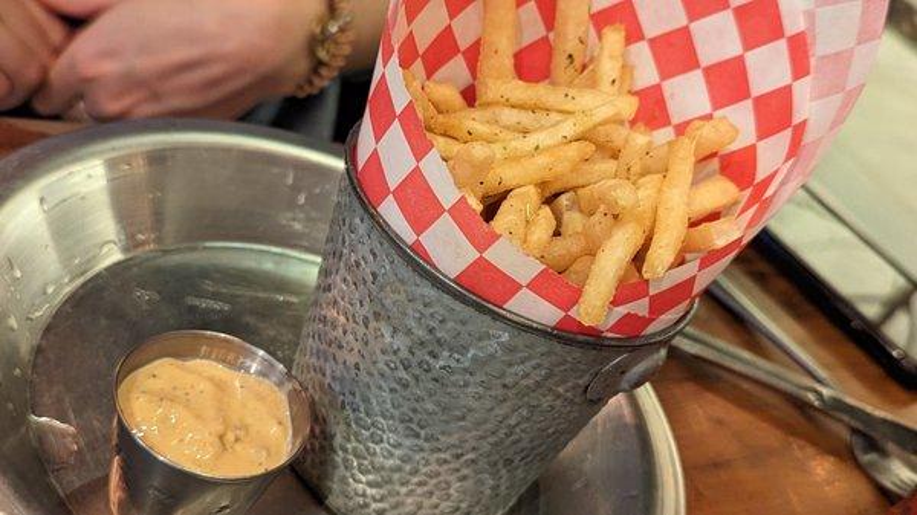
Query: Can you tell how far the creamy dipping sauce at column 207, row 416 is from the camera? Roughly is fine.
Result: Somewhere near 49 centimetres.
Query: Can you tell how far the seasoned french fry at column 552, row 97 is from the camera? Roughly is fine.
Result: Somewhere near 49 centimetres.
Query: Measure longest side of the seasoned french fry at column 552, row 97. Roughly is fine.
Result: Approximately 5 centimetres.
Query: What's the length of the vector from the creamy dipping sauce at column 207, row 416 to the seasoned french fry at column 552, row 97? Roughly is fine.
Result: Around 15 centimetres, point to point.
